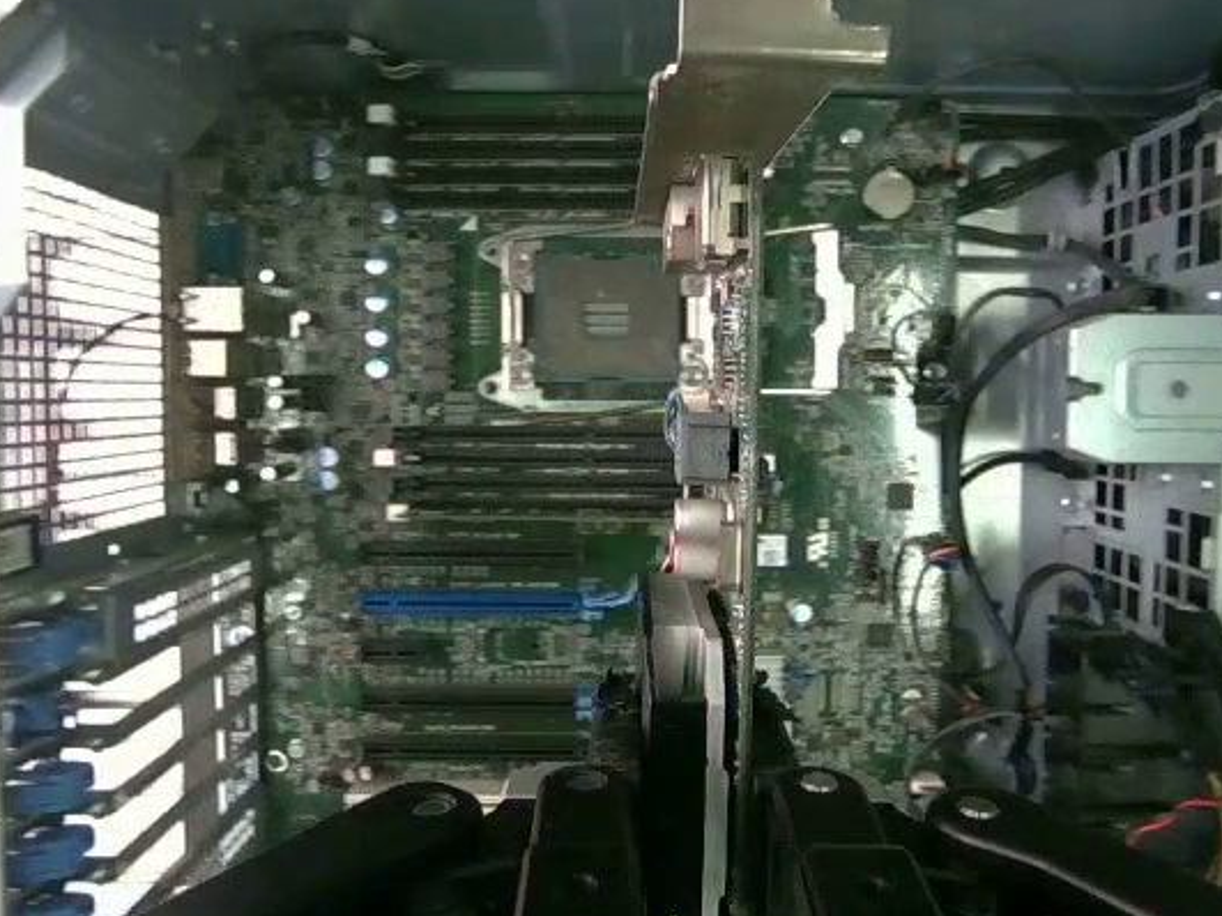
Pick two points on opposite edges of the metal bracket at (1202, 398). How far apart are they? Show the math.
Physical size ≈ 4.7 cm
Endpoints: (1202, 316), (1202, 461)
Size in pixels = 461 - 316 = 145 px
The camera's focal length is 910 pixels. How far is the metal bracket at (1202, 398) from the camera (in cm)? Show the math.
Distance = focal length · physical size / size in pixels = 910 · 4.7 / 145 = 29.5 cm
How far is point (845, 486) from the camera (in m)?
0.374
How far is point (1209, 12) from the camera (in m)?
0.277
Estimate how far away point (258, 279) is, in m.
0.367
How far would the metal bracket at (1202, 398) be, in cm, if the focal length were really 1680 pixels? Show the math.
Distance = focal length · physical size / size in pixels = 1680 · 4.7 / 145 = 54.5 cm
